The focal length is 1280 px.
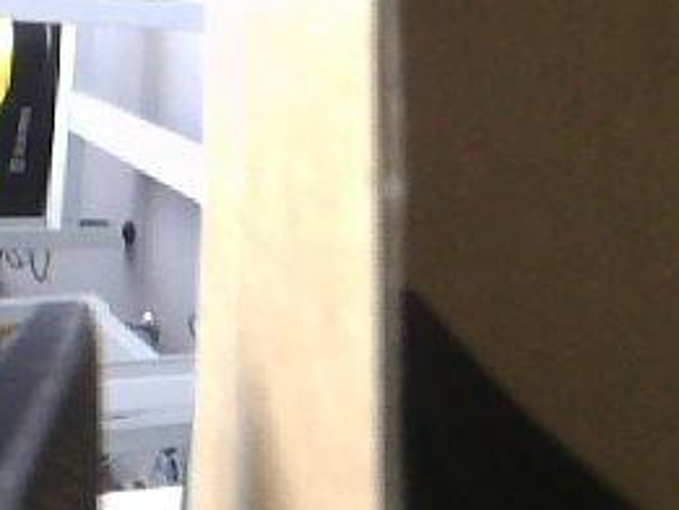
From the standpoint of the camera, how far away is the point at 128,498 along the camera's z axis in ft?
5.914

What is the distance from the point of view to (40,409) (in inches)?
3.76

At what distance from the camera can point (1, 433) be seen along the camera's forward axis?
0.303 feet

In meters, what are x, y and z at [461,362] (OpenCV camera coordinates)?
(0.009, 0.008, 0.104)

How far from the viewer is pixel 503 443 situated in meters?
0.093

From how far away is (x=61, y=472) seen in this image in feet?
0.321

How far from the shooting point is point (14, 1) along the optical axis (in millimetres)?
1717

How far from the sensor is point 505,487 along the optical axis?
8.7 cm

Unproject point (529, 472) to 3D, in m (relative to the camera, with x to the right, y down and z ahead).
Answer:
(0.012, 0.014, 0.089)

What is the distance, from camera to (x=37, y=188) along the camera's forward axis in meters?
3.321

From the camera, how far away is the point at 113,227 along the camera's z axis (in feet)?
9.919

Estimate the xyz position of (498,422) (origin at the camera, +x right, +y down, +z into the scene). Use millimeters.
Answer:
(11, 11, 95)
